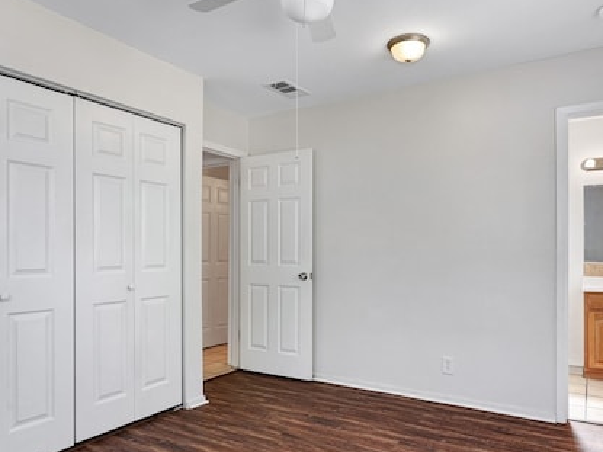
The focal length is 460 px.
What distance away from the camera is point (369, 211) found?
3861 millimetres

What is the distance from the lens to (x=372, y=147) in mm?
3876

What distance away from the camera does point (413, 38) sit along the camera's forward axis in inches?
111

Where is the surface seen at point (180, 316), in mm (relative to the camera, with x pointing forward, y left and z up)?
(3373, 879, -665)

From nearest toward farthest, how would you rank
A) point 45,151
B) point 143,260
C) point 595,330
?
point 45,151, point 143,260, point 595,330

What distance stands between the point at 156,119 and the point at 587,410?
3724 millimetres

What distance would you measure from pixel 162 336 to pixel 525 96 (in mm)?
3032

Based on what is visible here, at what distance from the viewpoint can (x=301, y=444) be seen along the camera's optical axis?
2.70m

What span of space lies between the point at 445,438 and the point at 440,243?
4.60ft

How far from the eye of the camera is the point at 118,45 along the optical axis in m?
3.00

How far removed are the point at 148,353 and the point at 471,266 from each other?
2.38m

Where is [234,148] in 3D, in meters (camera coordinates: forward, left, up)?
(4.43, 0.62, 0.71)

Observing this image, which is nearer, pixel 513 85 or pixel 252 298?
pixel 513 85

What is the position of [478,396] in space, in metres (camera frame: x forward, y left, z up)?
(3.29, -1.30, -1.25)

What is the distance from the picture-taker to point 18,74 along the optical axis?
2508 millimetres

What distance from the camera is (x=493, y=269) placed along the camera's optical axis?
10.8 ft

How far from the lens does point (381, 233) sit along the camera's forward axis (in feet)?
12.4

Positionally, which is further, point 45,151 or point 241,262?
point 241,262

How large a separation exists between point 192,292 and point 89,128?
1.32 metres

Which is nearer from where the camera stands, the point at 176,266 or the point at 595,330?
the point at 176,266

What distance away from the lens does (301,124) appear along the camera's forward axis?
4.28 m

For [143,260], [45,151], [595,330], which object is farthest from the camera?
[595,330]

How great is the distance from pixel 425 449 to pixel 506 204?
5.77 ft
